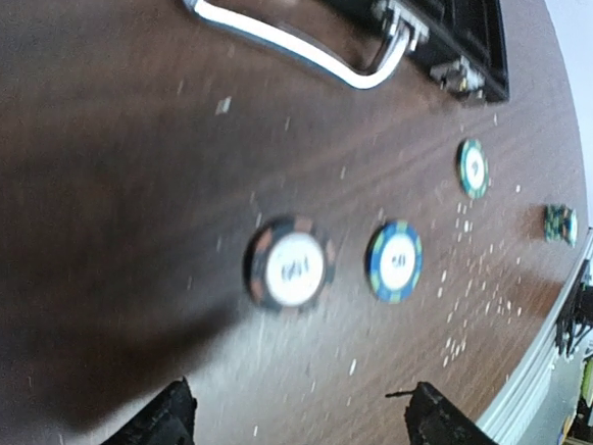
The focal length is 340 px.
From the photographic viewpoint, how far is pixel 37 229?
8.7 cm

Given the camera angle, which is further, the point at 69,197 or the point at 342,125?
the point at 342,125

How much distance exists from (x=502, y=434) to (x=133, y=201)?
412mm

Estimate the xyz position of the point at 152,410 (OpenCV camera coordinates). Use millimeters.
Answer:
(-36, 47, 72)

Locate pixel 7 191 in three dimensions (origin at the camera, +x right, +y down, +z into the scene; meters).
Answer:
(-0.090, -0.010, 0.081)

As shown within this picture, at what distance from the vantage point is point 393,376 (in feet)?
0.57

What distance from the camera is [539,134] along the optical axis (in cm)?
30.3

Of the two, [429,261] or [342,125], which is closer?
[342,125]

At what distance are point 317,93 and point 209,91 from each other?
0.05 m

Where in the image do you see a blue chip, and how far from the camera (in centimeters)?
[394, 261], 16.6 centimeters

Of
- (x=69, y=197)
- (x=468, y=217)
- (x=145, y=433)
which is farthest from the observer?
(x=468, y=217)

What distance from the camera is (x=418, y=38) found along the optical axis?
14.3cm

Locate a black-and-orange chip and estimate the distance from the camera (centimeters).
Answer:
(289, 267), 13.4 centimeters

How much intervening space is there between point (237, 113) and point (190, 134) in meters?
0.02

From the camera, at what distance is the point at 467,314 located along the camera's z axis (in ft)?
0.70

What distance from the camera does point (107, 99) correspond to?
0.10 metres

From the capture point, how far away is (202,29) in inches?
4.49

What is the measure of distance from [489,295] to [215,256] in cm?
21.5

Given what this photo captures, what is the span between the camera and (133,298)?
104mm

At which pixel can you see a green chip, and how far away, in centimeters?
(473,166), 20.9 centimeters
